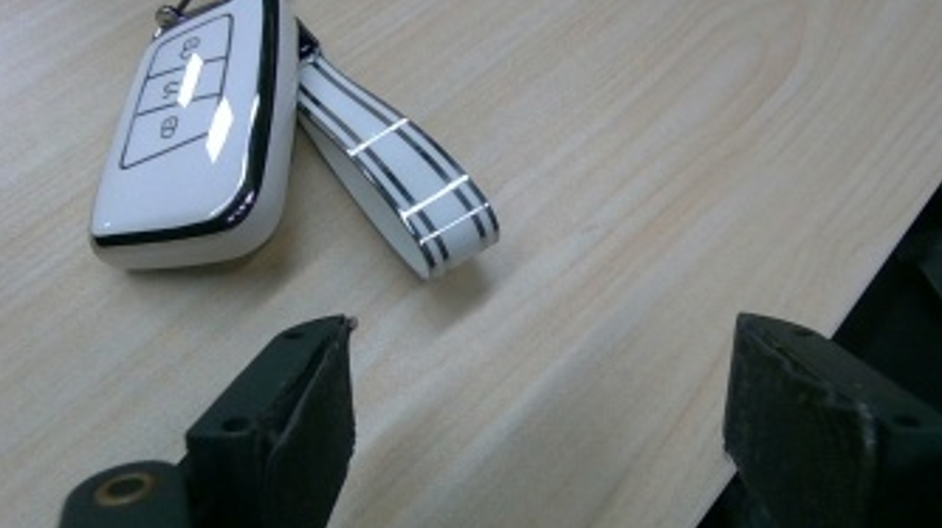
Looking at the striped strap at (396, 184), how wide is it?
About 0.021 metres.
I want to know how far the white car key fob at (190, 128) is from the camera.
About 0.125 metres.
